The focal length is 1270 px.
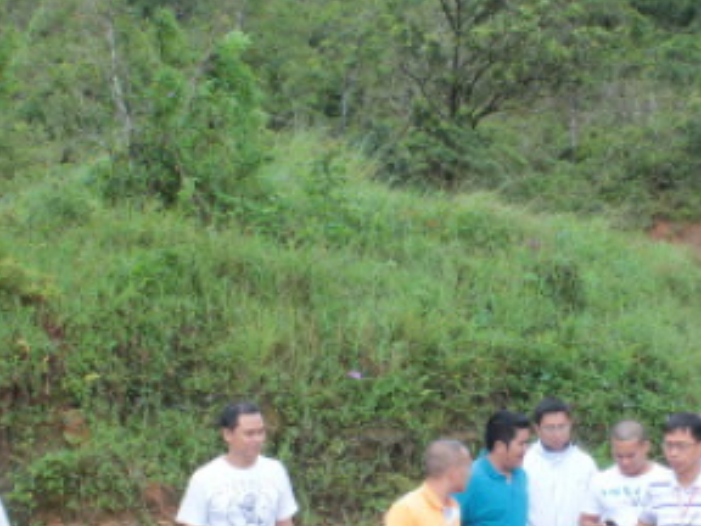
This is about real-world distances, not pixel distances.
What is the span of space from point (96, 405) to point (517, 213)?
7.27 metres

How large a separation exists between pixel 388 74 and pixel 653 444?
12281 mm

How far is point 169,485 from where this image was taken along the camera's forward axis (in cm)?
862

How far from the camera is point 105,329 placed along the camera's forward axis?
935 cm

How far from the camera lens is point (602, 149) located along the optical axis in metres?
27.8

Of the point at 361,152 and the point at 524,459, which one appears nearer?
the point at 524,459

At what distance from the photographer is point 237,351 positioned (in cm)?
949

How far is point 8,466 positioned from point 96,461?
559mm

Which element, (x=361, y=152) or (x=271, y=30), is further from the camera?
(x=271, y=30)

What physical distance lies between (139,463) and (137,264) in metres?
1.90

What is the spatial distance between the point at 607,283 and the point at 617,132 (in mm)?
15680

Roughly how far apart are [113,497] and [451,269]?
450cm

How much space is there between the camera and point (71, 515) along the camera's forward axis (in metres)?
8.35

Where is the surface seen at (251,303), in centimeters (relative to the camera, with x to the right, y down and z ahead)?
(-75, 32, 1001)

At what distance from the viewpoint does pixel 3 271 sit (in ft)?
30.0

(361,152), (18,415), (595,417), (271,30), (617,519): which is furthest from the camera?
(271,30)

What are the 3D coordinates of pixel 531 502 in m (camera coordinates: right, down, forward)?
(0.92, 1.22, 6.35)

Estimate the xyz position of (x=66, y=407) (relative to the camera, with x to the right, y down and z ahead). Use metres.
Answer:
(-1.92, 1.00, 8.91)

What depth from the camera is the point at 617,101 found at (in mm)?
29737

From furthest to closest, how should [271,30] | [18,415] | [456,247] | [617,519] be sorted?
[271,30]
[456,247]
[18,415]
[617,519]

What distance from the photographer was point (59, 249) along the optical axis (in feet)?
33.0

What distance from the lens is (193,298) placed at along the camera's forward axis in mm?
9905

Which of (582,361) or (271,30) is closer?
(582,361)
